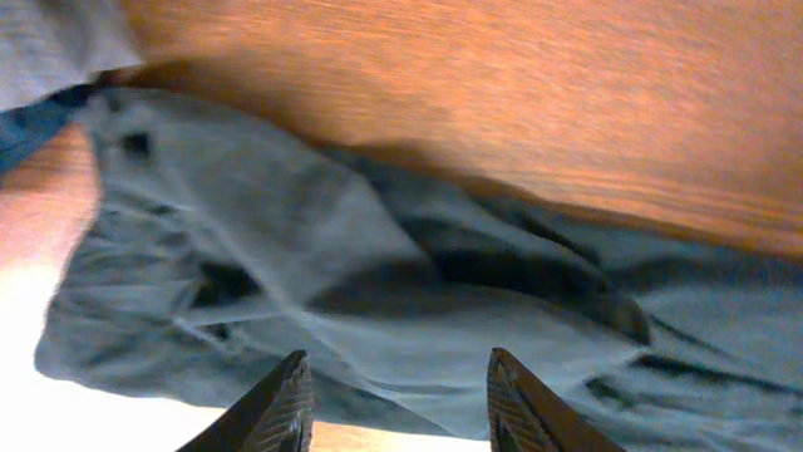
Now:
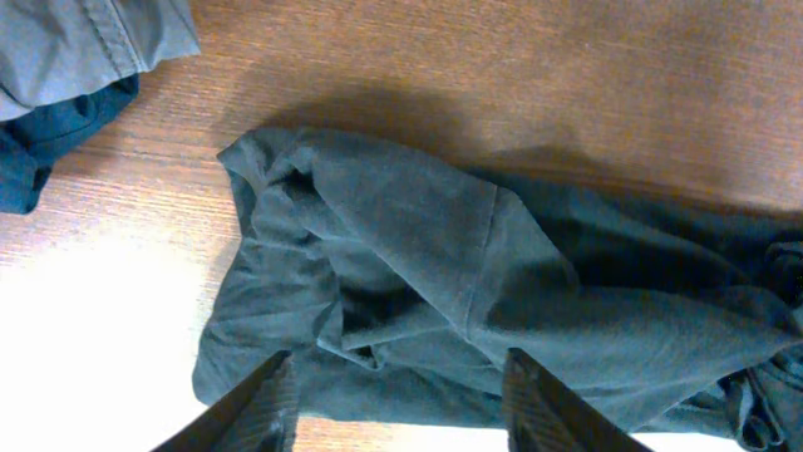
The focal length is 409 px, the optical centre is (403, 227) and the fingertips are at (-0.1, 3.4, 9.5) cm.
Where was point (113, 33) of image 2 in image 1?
[43, 46]
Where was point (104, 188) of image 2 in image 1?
[56, 202]
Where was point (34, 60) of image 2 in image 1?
out of view
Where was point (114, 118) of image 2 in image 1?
[59, 131]
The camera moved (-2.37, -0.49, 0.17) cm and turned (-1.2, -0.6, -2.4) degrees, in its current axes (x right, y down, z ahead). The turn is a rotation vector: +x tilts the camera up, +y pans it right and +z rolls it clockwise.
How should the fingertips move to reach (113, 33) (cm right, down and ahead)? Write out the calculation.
In image 1: (43, 46)
Lens distortion: small
Without the rotation = (43, 46) rotated by (1.2, 0.6, 2.4) degrees = (55, 22)
Shift in x = 55 - 113 = -58 px
Pixels from centre = 55 - 403 = -348 px
Depth = (focal length · move right - pixels from centre · move ahead) / shift = (409 · (-2.37) - (-348) · 0.17) / (-58) = (-969.33 - (-59.16)) / (-58) = -910.17 / (-58) = 15.7 cm
Right of the camera ≈ -11.3 cm
Down from the camera ≈ -7.5 cm
From the fingertips = (right, down, depth) - fingertips = (-11.3, -7.5, 15.7) - (-0.1, 3.4, 9.5) = (-11.2, -10.9, 6.2) cm
Would closing now pinch that exact spot? no
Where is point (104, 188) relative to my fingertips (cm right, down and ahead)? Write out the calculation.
In image 1: (56, 202)
Lens distortion: small
Without the rotation = (56, 202) rotated by (1.2, 0.6, 2.4) degrees = (64, 179)
Shift in x = 64 - 104 = -40 px
Pixels from centre = 64 - 403 = -339 px
Depth = (focal length · move right - pixels from centre · move ahead) / shift = (409 · (-2.37) - (-339) · 0.17) / (-40) = (-969.33 - (-57.63)) / (-40) = -911.7 / (-40) = 22.8 cm
Right of the camera ≈ -16.9 cm
Down from the camera ≈ -2.1 cm
From the fingertips = (right, down, depth) - fingertips = (-16.9, -2.1, 22.8) - (-0.1, 3.4, 9.5) = (-16.8, -5.5, 13.3) cm
Would closing now pinch that exact spot? no
